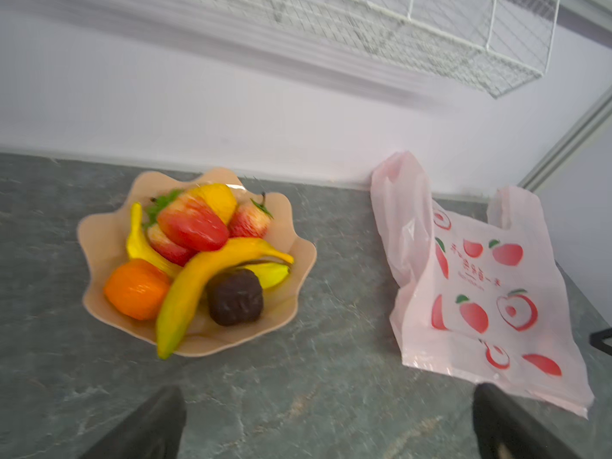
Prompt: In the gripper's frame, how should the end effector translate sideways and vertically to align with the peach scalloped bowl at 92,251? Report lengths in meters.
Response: 0.234 m left / 0.060 m down.

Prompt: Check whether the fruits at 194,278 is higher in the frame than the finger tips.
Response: Yes.

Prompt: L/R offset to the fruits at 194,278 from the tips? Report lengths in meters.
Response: 0.127 m left.

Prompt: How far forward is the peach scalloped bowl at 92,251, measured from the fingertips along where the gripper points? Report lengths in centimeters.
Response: 20.6 cm.

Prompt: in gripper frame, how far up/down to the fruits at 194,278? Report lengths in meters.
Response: 0.082 m down.

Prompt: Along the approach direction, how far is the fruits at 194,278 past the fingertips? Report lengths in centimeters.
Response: 19.1 cm.

